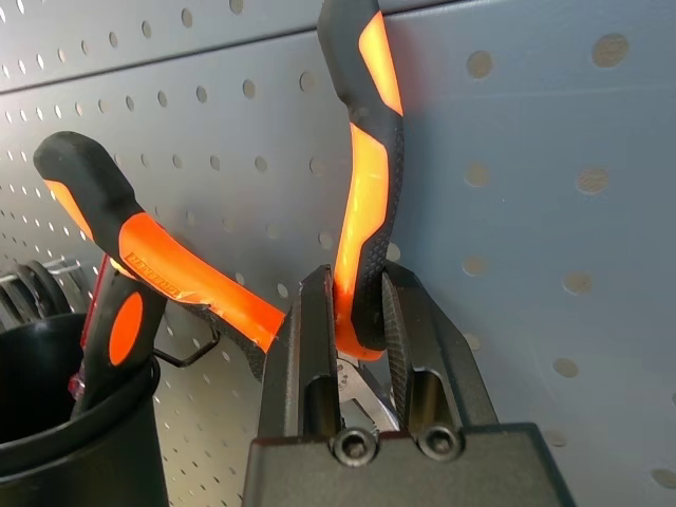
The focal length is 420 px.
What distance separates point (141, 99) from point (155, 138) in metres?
0.02

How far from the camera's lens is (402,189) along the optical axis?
12.9cm

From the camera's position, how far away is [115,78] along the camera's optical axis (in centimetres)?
20.3

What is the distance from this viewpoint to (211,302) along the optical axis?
140 millimetres

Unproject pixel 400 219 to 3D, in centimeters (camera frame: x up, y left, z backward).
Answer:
(1.1, -2.2, -13.3)

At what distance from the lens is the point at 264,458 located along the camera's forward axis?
0.06m

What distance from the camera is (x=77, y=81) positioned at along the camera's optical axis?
22.4cm

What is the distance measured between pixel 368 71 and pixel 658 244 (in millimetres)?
80

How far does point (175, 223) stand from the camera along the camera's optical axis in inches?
8.51

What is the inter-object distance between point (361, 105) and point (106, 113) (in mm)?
179

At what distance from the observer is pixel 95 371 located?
170 millimetres

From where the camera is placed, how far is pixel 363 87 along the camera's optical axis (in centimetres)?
9.8

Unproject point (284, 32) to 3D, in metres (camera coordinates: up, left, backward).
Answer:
(0.073, 0.016, -0.138)

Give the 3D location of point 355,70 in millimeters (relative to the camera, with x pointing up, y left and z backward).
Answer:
(43, -5, -97)

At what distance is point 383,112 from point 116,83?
0.17 meters

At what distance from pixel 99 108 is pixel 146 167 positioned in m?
0.04

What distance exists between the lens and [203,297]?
0.458 ft

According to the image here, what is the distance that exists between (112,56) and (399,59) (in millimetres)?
155
